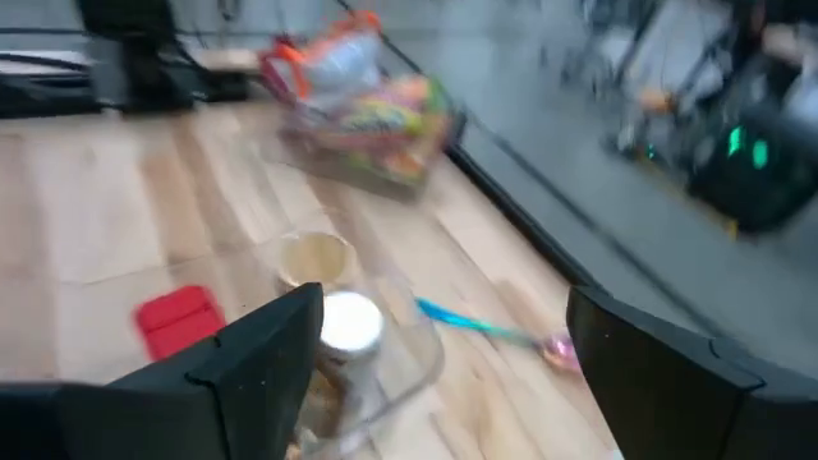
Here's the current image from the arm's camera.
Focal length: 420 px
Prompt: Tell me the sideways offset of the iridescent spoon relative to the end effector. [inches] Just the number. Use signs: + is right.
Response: +5.6

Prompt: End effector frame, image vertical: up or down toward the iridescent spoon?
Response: down

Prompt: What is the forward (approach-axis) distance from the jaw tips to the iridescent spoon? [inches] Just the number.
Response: 10.6

